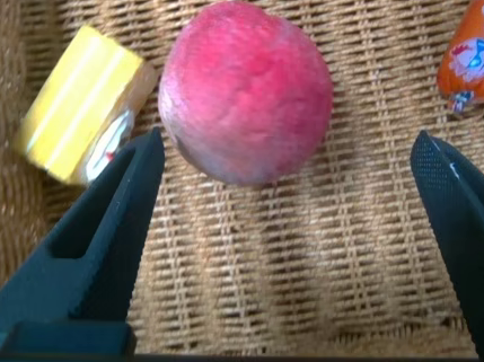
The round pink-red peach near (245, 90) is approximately 6 centimetres in width.
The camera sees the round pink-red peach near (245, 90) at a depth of 12 centimetres.
